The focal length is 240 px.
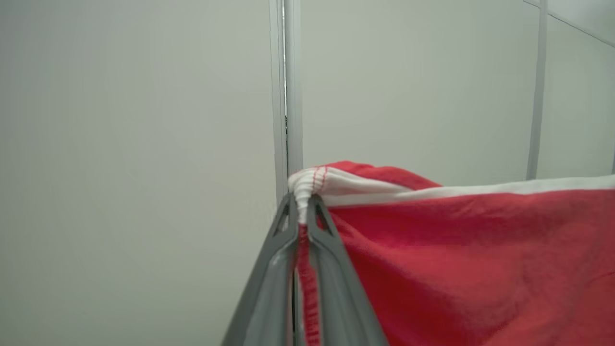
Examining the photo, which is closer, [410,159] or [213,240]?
[213,240]

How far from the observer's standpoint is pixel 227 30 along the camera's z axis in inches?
19.41

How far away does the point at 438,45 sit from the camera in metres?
0.660

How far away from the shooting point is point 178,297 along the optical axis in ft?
1.734

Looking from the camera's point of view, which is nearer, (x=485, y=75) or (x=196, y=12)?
(x=196, y=12)

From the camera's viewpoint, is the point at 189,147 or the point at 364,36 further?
the point at 364,36

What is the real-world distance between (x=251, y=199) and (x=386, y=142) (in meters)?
0.412

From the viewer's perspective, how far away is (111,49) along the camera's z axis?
420mm

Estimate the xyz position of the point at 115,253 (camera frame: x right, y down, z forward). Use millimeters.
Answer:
(-396, 143, 467)

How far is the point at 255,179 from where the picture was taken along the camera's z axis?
0.565m

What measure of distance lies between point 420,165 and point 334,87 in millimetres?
359

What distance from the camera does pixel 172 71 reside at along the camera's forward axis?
465 mm

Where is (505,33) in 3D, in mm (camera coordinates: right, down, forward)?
(624, -477, 709)

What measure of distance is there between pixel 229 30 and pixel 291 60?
146mm

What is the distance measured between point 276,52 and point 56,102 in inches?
17.13

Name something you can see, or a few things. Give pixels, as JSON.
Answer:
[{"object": "garment", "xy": [471, 259]}]

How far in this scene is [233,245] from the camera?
1.850 ft

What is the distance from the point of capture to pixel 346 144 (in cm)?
64.0
